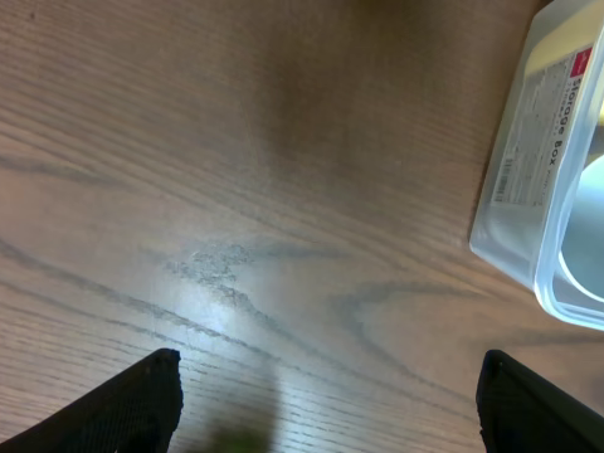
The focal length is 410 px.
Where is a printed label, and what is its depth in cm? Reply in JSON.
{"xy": [545, 107], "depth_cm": 20.6}
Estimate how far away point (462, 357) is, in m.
0.289
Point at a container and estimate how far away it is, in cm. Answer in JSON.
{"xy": [551, 137], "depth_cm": 19.0}
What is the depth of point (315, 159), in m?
0.258
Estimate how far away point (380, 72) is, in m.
0.255
